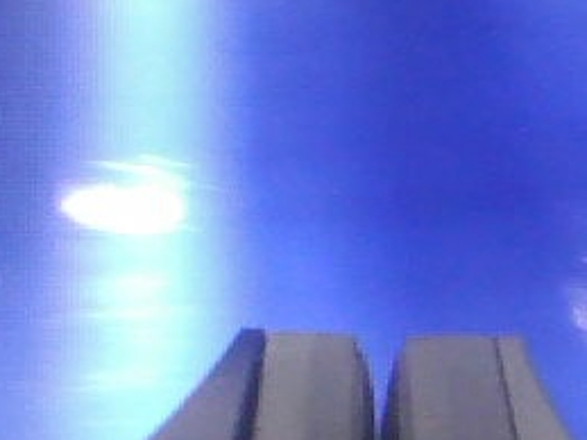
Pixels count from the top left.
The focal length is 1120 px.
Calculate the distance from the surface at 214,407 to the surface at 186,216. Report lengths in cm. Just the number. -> 30.7
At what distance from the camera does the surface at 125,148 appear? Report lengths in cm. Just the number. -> 42.6
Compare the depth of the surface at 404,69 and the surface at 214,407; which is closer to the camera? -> surface at 214,407
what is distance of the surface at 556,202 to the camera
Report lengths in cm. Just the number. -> 40.9
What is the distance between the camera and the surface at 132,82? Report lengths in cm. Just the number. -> 44.5
